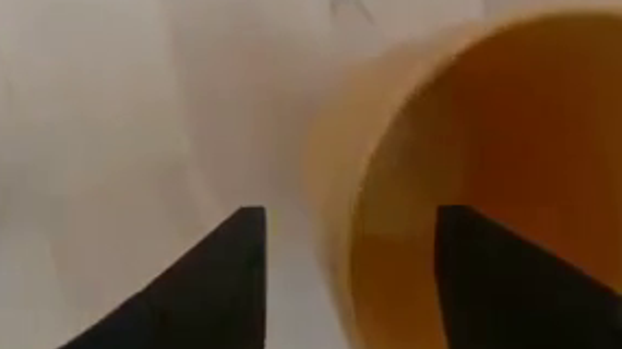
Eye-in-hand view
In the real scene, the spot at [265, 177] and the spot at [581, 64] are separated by 3.7 in, point to point.
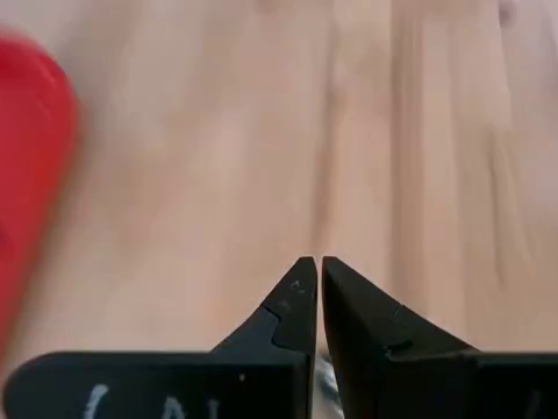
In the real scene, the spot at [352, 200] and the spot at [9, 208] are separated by 7.8 in, point to point.
